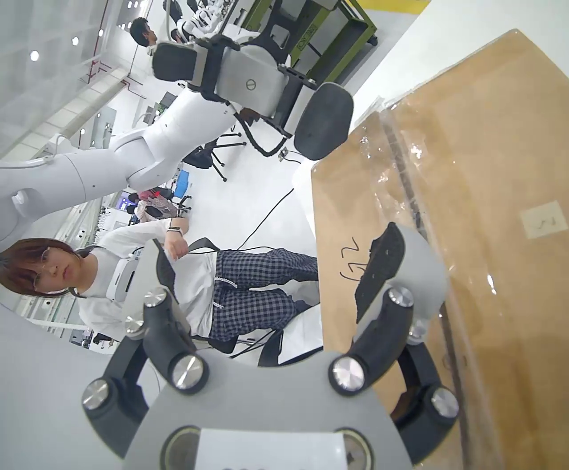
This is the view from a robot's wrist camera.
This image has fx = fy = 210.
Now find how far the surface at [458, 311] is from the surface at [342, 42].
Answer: 196.1 centimetres
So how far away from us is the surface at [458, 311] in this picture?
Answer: The camera is 12.9 centimetres from the surface at [458, 311].
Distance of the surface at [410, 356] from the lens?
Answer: It's 7.0 centimetres away.
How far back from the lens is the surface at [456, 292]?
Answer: Around 13.3 centimetres.
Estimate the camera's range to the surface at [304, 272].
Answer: 91.2 centimetres.
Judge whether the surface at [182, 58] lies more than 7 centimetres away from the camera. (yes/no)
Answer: Yes
